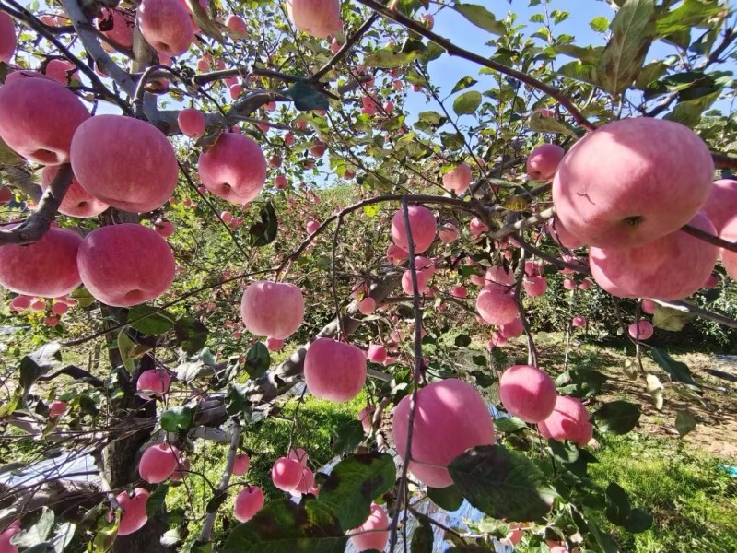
How far is the ripe red apple at column 632, row 182 located from pixel column 696, row 266? (Unit: cm)

Roughly 8.2 cm.

Along the viewing direction, how far away is the ripe red apple at column 632, row 182? (Unit: cm)

It's about 26.1 cm away.

In three-dimensional space, how far apart are pixel column 674, row 153 and pixel column 621, row 179? (Unit: cm)

3.0 cm or so.

Along the viewing direction, how far away is pixel column 637, row 26? (Unit: cm)

Roughly 27.7 cm from the viewpoint.

In this picture, how far from the camera is pixel column 674, row 153? (Unit: cm)

Looks like 25.7 cm.

Guess how far pixel column 696, row 266 is from the lens. (Unit: cm)

That's 29.3 cm.

